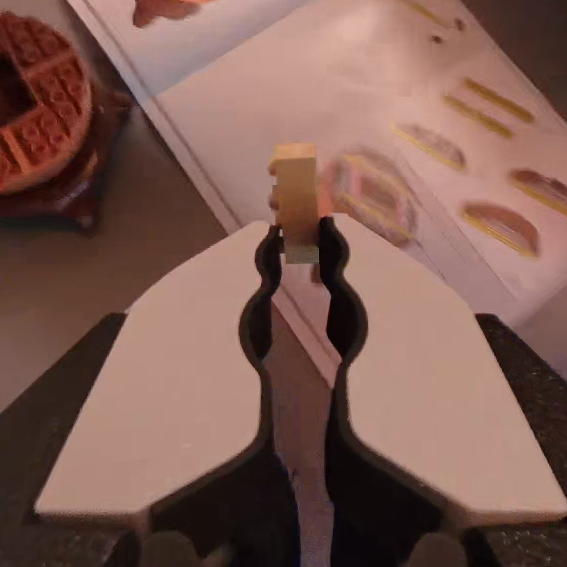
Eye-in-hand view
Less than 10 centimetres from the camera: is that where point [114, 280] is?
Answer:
No.
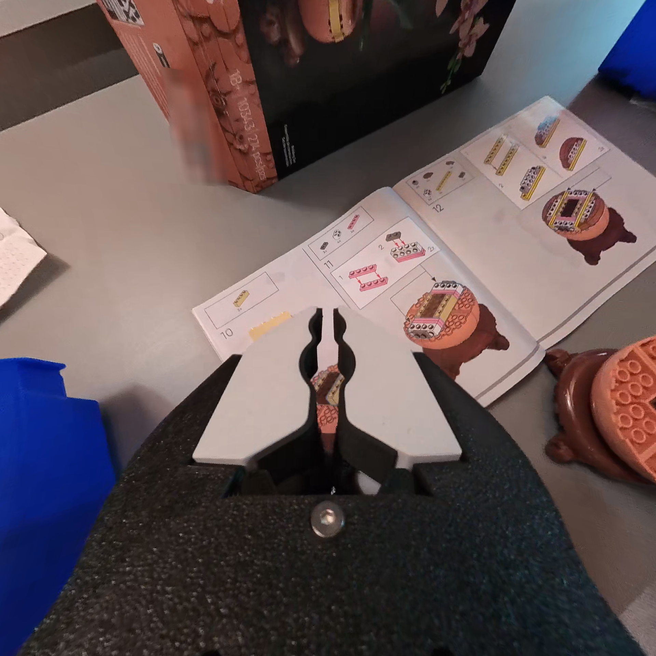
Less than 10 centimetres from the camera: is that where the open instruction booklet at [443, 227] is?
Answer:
No.
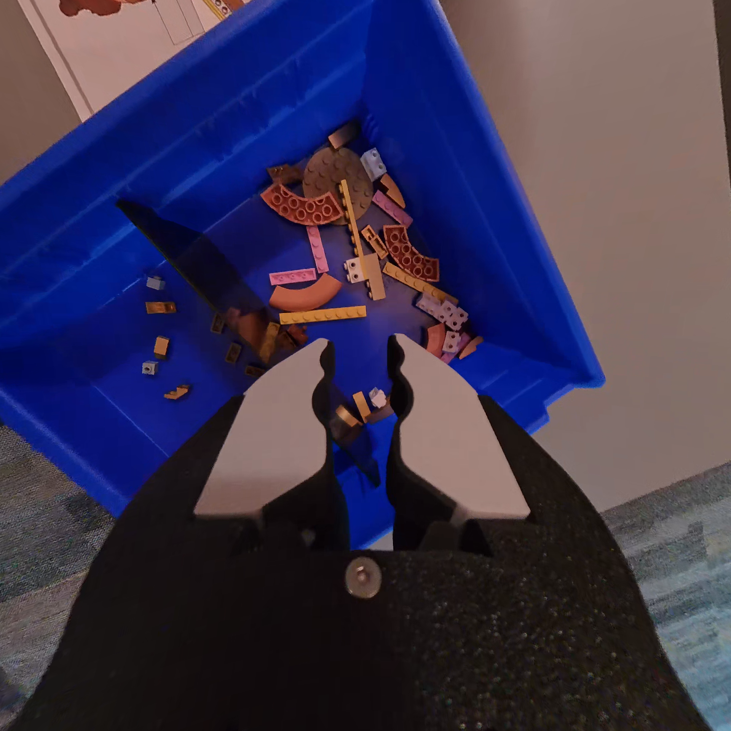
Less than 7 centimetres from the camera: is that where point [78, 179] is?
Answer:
No.
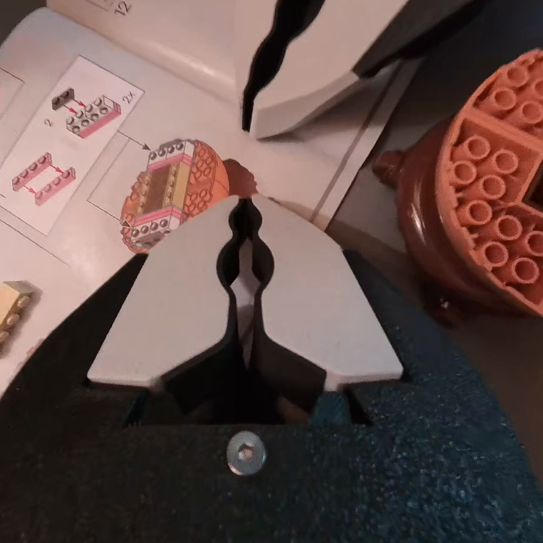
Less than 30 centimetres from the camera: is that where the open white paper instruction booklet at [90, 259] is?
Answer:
Yes.
